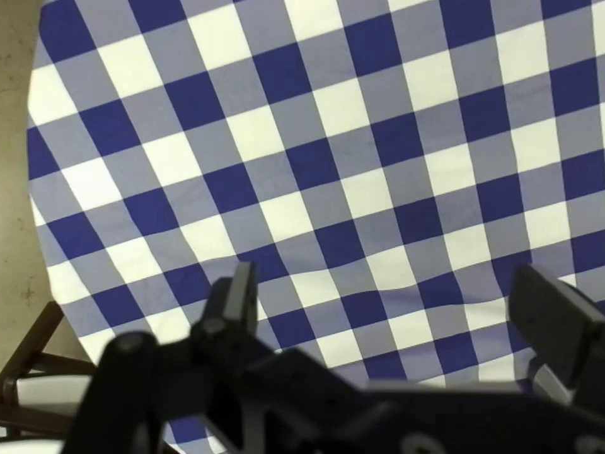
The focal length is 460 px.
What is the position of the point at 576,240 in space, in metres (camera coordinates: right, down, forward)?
(0.278, 0.014, 0.474)

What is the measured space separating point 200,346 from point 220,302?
2.1 centimetres

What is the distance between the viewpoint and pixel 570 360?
0.425 feet

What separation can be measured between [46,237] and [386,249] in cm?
33.4

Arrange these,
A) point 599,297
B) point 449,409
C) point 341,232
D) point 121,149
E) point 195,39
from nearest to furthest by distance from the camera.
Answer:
point 449,409 → point 195,39 → point 121,149 → point 341,232 → point 599,297

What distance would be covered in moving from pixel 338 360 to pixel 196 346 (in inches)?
17.08

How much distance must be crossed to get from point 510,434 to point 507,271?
43.6cm

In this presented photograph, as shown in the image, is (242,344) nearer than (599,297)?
Yes

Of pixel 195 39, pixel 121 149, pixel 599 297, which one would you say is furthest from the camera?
pixel 599 297

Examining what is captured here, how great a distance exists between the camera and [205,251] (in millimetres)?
460

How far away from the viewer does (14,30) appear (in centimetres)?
116.7

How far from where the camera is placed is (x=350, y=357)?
1.708 feet

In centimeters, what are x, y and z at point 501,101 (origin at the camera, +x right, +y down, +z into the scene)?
(17.7, -11.1, 41.4)

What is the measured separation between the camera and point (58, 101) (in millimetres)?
399

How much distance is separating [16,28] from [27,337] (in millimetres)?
781

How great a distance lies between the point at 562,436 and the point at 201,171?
1.266 feet

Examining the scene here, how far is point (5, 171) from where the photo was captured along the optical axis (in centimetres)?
131.3

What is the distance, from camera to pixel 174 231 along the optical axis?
45.0cm

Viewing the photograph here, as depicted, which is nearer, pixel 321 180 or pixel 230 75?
pixel 230 75

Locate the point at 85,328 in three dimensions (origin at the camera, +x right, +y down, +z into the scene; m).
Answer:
(-0.231, 0.108, 0.489)

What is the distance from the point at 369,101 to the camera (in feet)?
1.339

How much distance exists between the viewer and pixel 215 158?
1.388ft

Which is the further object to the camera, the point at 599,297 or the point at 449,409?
the point at 599,297
